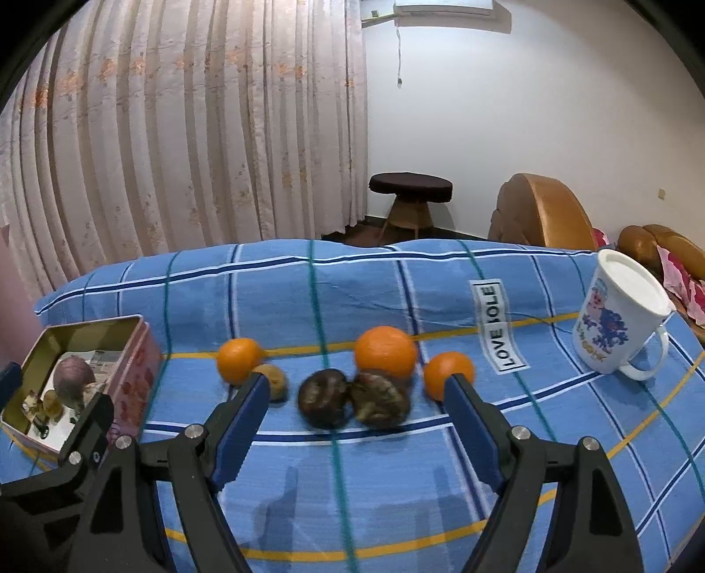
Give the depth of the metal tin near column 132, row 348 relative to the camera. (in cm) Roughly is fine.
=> Roughly 16 centimetres.
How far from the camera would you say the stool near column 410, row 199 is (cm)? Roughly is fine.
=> Depth: 177 centimetres.
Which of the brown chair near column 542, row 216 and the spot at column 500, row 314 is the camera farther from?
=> The brown chair near column 542, row 216 is more distant.
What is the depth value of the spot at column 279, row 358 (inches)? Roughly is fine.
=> Roughly 8 inches from the viewpoint.
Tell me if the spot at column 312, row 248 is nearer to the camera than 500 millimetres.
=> yes
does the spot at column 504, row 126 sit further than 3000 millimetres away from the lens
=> no
